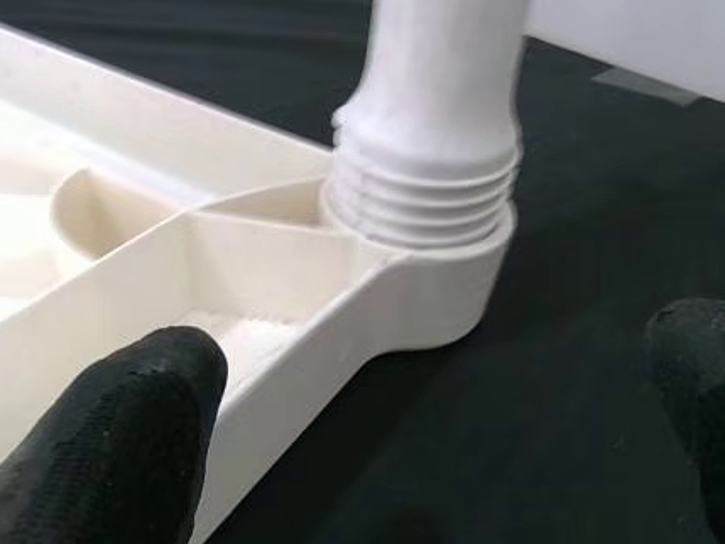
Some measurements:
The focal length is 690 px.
the point at <475, 382> vs the point at <369, 139>, which is further away
a) the point at <369, 139> b) the point at <475, 382>
b) the point at <475, 382>
How much distance separates the camera from the point at <499, 176>?
a) 14 cm b) 20 cm
b) 20 cm
Estimate depth: the point at <519, 451>.
a) 41 cm b) 6 cm c) 11 cm d) 21 cm
d) 21 cm
Estimate the distance from the camera to the point at <599, 500>.
a) 37 cm b) 11 cm c) 20 cm
c) 20 cm
Distance from the point at <499, 176> to the point at <370, 289>?
a) 3 cm b) 5 cm
b) 5 cm
What depth does the camera see the point at <531, 487> at?
a) 20 cm b) 91 cm c) 43 cm d) 10 cm
a) 20 cm
I want to know how far the point at <370, 289> is from the camera.
a) 31 cm b) 20 cm c) 48 cm d) 13 cm
b) 20 cm
